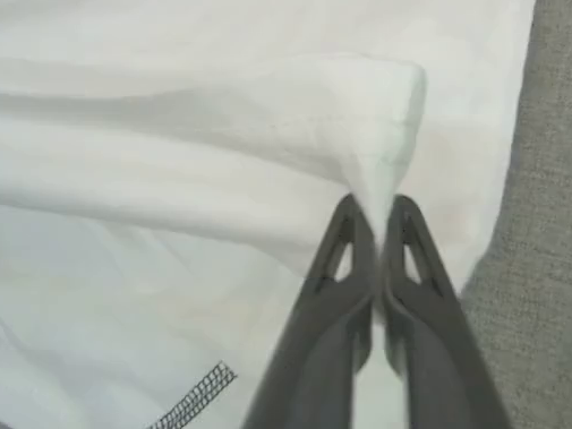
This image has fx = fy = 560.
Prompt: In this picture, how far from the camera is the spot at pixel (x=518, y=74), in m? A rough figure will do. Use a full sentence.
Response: From the viewpoint of this photo, the spot at pixel (x=518, y=74) is 0.16m away.

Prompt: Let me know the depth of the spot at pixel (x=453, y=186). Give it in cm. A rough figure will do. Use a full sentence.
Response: The spot at pixel (x=453, y=186) appears at a camera distance of 16cm.

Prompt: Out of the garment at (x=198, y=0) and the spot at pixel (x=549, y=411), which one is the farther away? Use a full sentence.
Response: Comparing the spot at pixel (x=549, y=411) and the garment at (x=198, y=0), the more distant object is the garment at (x=198, y=0).

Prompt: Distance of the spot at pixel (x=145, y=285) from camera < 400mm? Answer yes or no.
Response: yes

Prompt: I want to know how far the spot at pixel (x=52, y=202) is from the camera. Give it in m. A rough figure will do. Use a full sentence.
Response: The spot at pixel (x=52, y=202) has a depth from the camera of 0.20m.

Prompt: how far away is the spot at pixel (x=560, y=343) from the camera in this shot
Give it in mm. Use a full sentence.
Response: The range from the camera to the spot at pixel (x=560, y=343) is 142mm.

